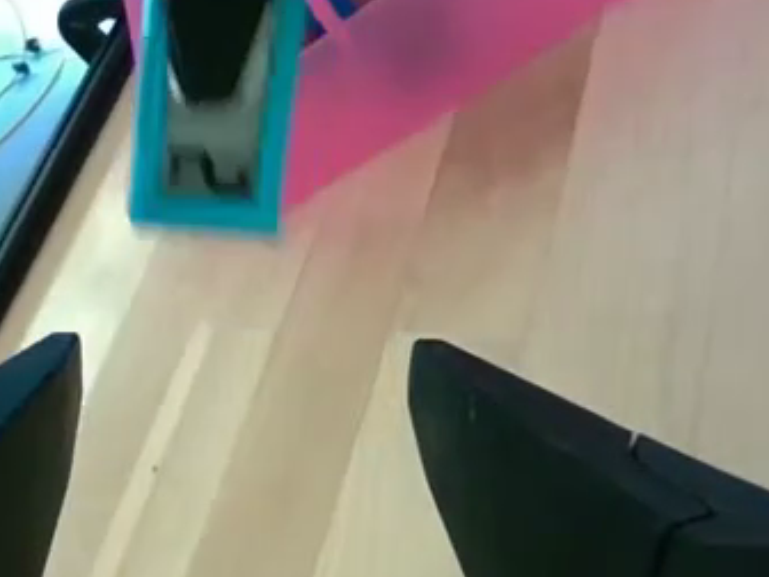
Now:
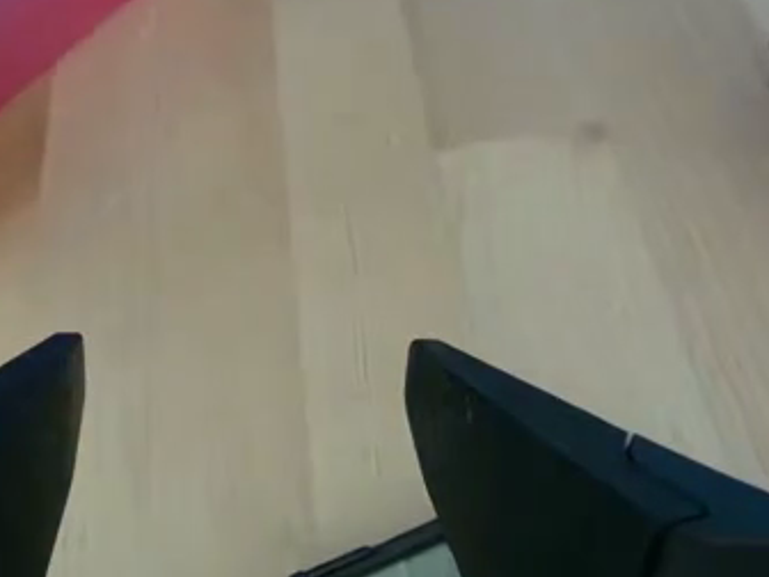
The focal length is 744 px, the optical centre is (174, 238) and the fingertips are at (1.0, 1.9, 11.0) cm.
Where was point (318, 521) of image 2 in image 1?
out of view
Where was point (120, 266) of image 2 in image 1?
[670, 248]
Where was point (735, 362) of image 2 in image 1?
out of view
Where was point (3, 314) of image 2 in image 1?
[514, 277]
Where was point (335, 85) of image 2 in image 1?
out of view
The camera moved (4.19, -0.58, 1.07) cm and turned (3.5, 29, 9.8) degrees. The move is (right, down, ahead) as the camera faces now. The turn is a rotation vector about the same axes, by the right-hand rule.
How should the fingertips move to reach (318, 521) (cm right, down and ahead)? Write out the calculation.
In image 1: out of view, so can't triangulate
Estimated depth ≈ 18.9 cm
Right of the camera = (x - centre x) * depth / focal length = (318 - 174) * 18.9 / 744 = 3.7 cm
Down from the camera = (y - centre y) * depth / focal length = (521 - 238) * 18.9 / 744 = 7.2 cm
Offset = (right, down, depth) - fingertips = (3.7, 7.2, 18.9) - (1.0, 1.9, 11.0) = (2.7, 5.3, 7.9) cm
Between the fingers? no
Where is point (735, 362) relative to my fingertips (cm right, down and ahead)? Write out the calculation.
In image 1: out of view, so can't triangulate
Estimated depth ≈ 17.4 cm
Right of the camera ≈ 13.3 cm
Down from the camera ≈ 2.9 cm
Offset = (right, down, depth) - fingertips = (13.3, 2.9, 17.4) - (1.0, 1.9, 11.0) = (12.3, 1.0, 6.4) cm
Between the fingers? no
